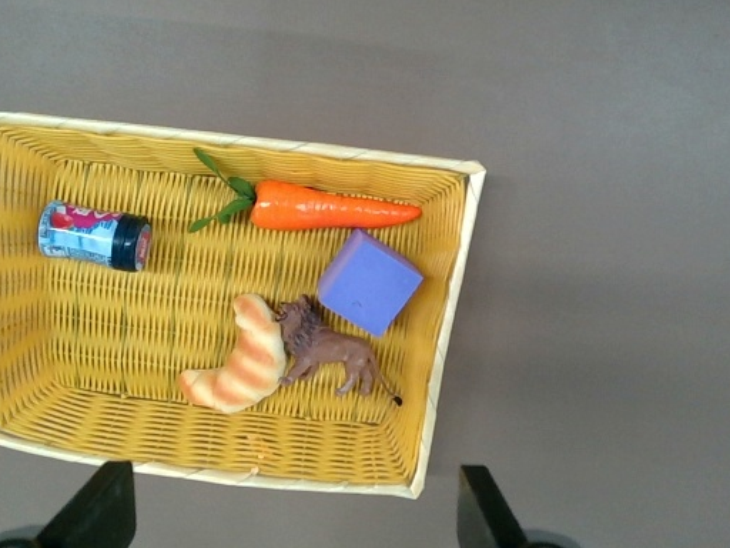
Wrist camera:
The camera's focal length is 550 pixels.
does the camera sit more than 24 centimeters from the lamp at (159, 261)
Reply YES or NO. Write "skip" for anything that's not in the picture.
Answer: skip
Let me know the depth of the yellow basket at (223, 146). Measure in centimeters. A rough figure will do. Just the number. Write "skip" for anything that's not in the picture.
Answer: 41
